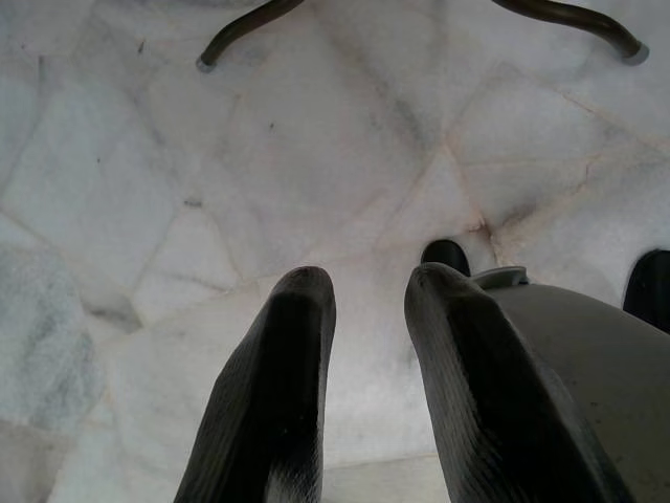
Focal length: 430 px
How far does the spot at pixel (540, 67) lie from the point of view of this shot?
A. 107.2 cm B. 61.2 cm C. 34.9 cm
B
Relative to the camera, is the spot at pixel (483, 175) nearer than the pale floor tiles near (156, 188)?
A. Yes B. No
A
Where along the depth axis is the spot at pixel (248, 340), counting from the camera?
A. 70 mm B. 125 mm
A
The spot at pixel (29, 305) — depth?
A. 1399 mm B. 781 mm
B
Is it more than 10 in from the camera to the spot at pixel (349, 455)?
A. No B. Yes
B
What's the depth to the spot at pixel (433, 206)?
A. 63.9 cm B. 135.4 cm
A
